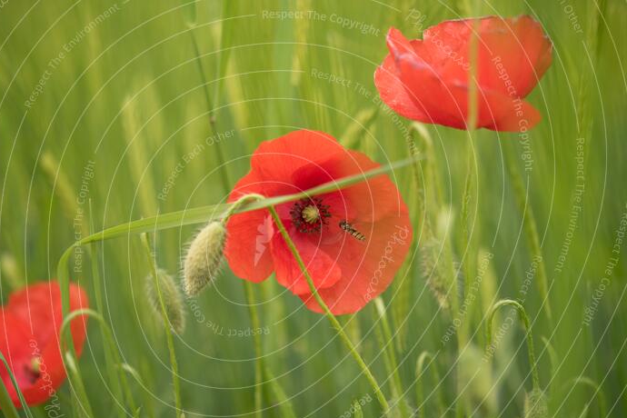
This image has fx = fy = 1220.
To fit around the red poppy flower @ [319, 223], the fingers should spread 2.0 in.
